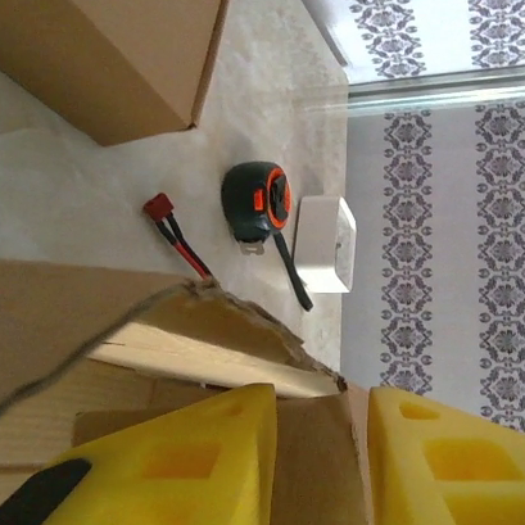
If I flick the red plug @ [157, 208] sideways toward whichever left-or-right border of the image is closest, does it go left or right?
Left.

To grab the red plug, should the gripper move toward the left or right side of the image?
Left.

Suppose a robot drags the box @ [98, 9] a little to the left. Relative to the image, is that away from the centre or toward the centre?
Away from the centre.

